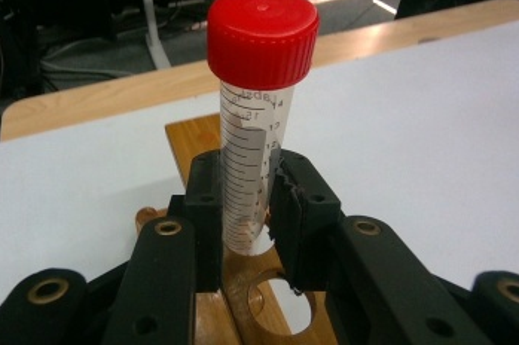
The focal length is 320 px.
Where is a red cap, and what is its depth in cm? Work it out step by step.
Location: (263, 21)
Edges: (208, 39), (314, 39)
Span in the image = 314 - 208 = 106 px
Physical span ≈ 2.0 cm
Depth = focal length × physical span / span in the image = 320 × 2.0 / 106 = 6.0 cm
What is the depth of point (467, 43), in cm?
39.8
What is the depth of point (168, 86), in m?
0.38
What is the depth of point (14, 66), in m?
1.20
